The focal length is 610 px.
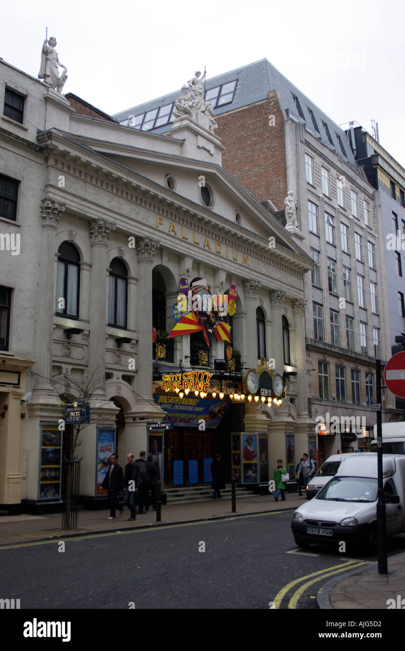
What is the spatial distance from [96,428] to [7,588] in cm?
1196

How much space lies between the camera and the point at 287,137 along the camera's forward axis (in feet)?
129

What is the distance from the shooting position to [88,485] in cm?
2019

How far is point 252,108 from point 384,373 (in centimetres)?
3638

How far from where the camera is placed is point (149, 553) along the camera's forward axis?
1156cm

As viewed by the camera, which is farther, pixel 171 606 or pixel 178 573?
pixel 178 573

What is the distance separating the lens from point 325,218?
41.6m

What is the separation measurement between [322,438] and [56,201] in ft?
80.5

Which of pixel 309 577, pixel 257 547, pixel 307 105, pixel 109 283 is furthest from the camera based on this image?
pixel 307 105

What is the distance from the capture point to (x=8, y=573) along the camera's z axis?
952 cm

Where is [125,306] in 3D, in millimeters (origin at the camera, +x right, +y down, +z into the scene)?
(-3015, -761, 23797)

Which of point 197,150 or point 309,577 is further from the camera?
point 197,150

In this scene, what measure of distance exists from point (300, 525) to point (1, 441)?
1029 centimetres

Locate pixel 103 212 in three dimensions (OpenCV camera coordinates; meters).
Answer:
(-3.68, -4.20, 22.58)

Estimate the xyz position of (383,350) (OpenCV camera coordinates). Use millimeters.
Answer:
(14184, 1958, 47531)

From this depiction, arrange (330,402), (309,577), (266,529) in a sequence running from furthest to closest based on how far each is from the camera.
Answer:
(330,402) → (266,529) → (309,577)

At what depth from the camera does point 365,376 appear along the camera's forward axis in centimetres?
4384

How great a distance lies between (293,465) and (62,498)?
1610cm

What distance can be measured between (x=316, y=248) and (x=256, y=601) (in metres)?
33.9

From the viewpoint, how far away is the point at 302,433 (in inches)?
1325

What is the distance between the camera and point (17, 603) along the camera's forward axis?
7625mm

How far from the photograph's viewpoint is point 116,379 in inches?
877

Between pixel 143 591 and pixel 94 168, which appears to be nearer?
pixel 143 591
